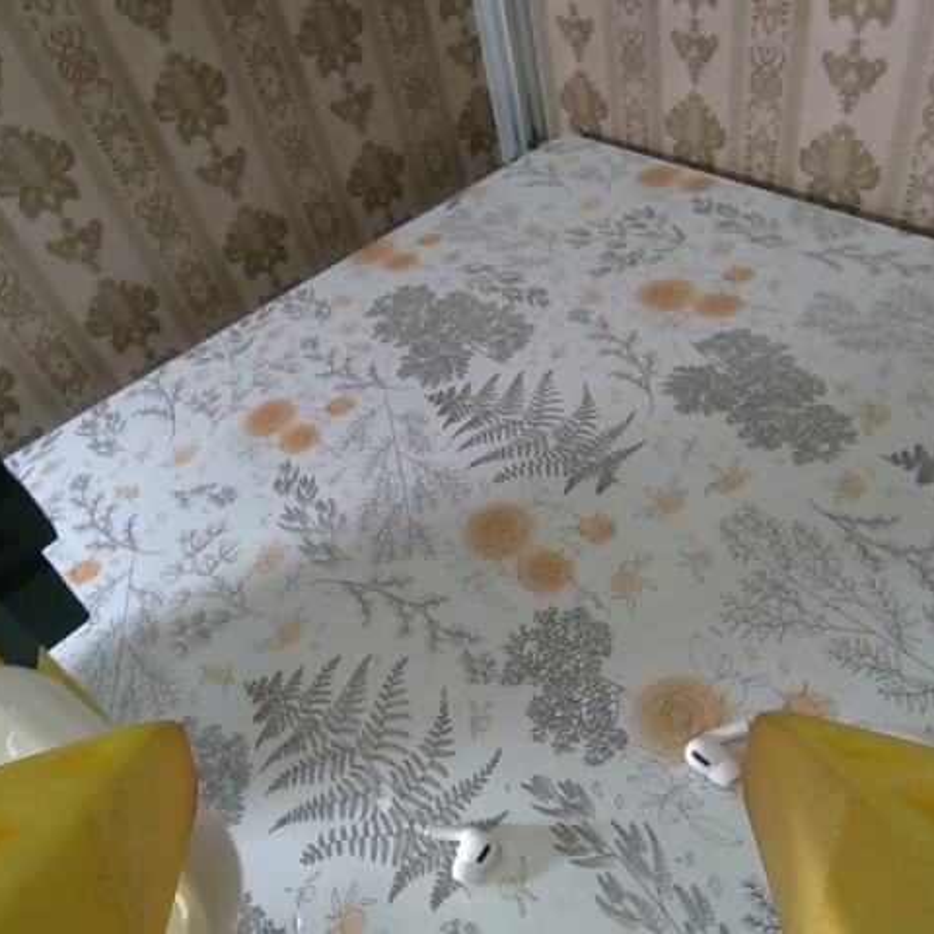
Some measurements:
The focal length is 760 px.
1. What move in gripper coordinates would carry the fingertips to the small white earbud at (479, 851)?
Right: 0.8 cm; down: 20.2 cm; forward: 14.4 cm.
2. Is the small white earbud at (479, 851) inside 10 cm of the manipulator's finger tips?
No.
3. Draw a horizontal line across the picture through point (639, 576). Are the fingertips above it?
No.
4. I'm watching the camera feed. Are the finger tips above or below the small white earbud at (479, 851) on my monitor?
Above.
